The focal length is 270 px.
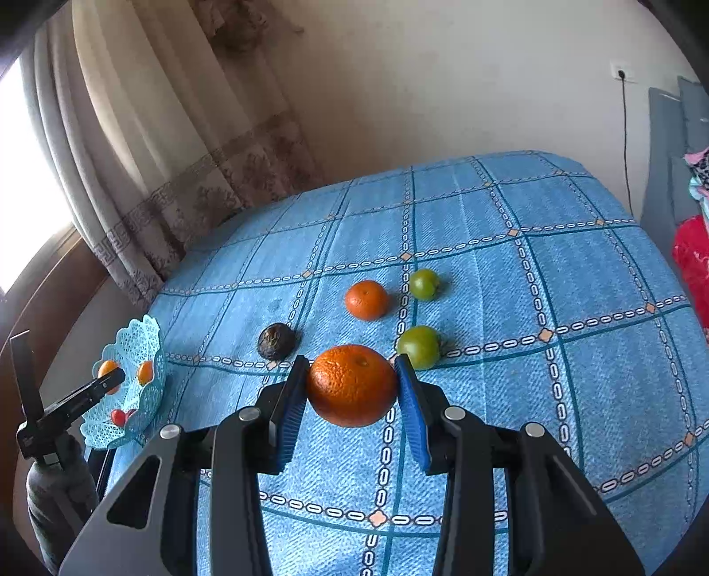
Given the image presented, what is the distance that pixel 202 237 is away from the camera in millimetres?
579

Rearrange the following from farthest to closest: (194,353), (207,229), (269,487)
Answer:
(207,229) > (194,353) > (269,487)

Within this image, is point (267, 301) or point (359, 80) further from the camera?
point (359, 80)

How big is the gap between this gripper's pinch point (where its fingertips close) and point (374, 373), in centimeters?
2.8

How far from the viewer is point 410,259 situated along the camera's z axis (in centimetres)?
29.5

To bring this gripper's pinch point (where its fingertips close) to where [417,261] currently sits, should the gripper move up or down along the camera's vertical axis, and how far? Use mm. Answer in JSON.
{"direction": "up", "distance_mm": 71}

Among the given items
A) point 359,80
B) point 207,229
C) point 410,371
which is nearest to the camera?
point 410,371

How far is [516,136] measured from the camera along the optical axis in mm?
823

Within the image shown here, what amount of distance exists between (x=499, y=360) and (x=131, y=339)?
0.48 m

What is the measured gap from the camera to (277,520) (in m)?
0.15

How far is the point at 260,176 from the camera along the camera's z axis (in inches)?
30.76

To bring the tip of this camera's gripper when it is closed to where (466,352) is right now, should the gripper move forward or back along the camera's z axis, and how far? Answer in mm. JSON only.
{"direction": "forward", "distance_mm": 68}

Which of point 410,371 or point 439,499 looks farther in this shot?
point 439,499

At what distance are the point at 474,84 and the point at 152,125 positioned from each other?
1.06m

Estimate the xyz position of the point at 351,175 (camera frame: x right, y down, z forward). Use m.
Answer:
(-0.005, -0.521, 1.141)

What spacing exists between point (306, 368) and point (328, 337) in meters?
0.15

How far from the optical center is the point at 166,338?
0.36 metres

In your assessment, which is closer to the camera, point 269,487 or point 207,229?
point 269,487

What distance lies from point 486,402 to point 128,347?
479mm

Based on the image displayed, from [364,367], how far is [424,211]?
29.7 cm

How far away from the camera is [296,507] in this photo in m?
0.15

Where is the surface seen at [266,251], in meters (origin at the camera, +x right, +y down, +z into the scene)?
(-0.135, -0.066, 0.415)

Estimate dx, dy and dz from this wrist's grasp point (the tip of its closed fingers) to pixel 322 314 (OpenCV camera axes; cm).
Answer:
(-3.2, -1.4, 15.6)

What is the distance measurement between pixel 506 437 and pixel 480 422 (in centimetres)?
1.1

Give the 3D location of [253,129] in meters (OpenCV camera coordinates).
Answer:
(-0.307, -0.506, 0.698)

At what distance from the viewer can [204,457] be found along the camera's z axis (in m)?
0.06

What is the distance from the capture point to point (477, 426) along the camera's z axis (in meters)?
0.07
